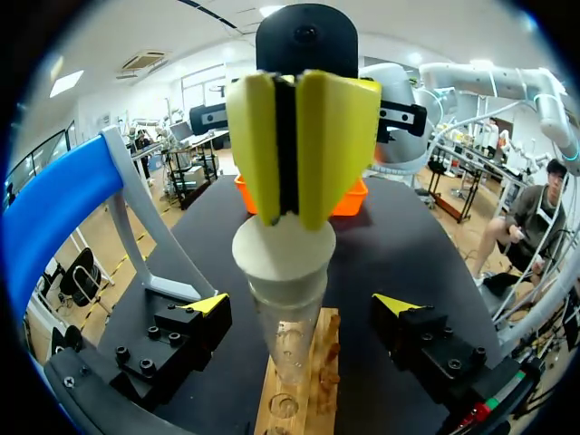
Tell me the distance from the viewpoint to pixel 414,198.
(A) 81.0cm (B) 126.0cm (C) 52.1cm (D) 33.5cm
C

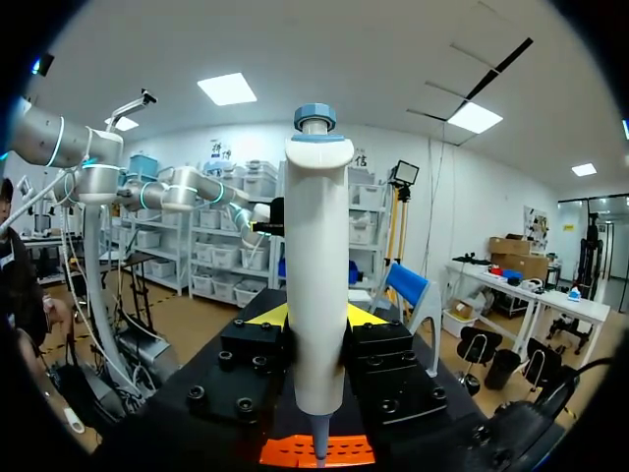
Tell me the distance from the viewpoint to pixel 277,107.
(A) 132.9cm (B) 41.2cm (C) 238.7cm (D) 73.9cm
C

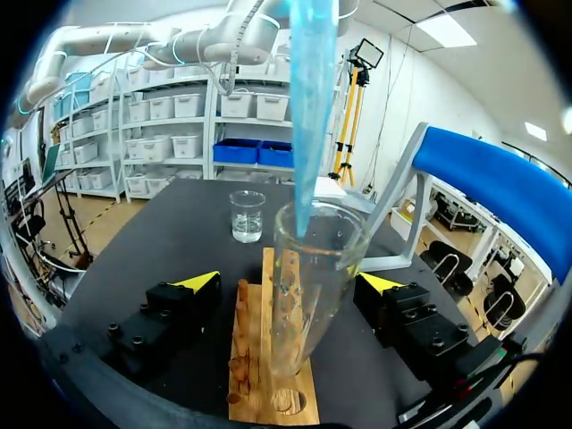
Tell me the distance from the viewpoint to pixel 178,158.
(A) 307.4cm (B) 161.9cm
B

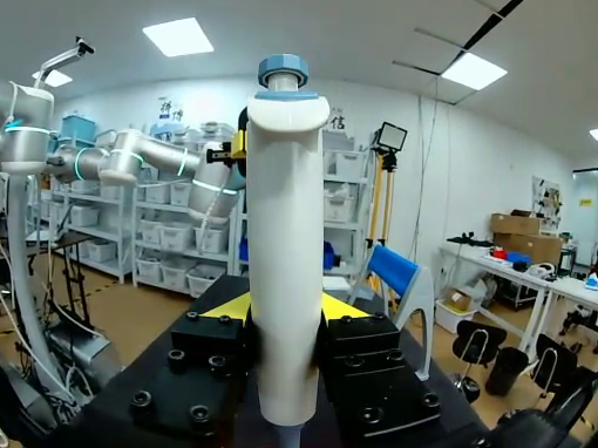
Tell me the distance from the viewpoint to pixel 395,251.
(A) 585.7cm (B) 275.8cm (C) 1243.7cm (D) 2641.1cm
B

